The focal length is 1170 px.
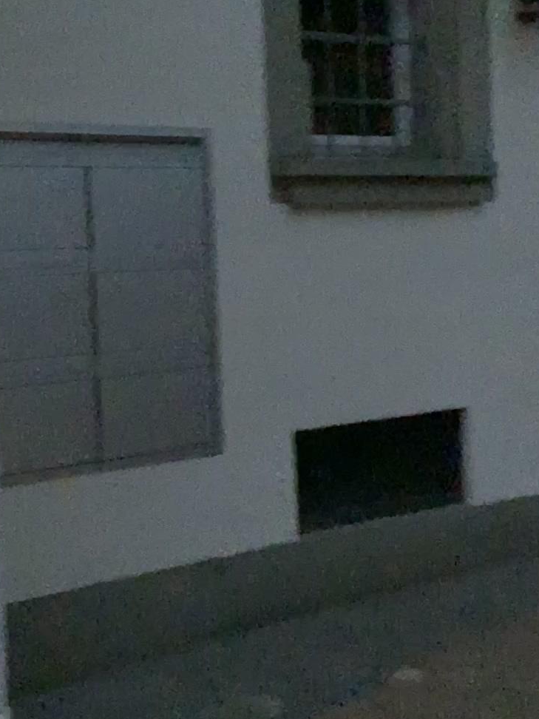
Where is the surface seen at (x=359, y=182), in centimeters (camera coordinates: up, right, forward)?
(60, 30, 395)

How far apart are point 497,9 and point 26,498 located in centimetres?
243

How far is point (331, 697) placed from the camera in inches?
129

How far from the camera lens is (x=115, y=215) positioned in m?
3.51

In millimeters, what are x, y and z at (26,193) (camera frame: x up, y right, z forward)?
(478, -700, 3360)

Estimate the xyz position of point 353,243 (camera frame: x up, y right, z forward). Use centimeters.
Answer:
(40, 29, 404)

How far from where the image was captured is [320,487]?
13.4 ft

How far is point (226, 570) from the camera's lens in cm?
381

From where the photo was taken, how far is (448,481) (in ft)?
14.4

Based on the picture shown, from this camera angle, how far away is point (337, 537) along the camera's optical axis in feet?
13.3

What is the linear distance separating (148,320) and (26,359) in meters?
0.41

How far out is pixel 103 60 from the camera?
11.3ft

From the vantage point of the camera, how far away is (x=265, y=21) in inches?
149

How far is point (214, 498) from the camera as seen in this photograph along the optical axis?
3.78 metres

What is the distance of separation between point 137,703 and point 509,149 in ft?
7.98
